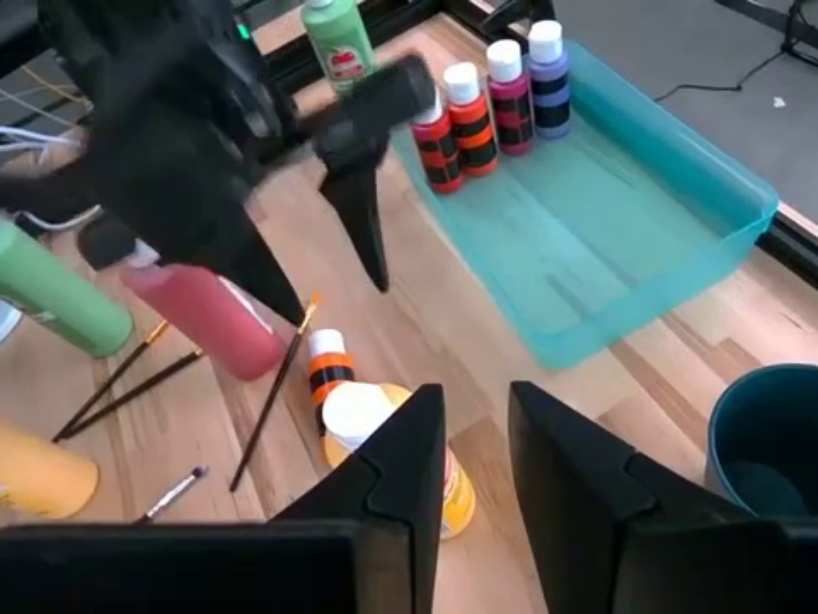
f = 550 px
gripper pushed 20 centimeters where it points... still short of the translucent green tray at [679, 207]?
Yep.

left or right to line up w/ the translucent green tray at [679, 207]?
Right.

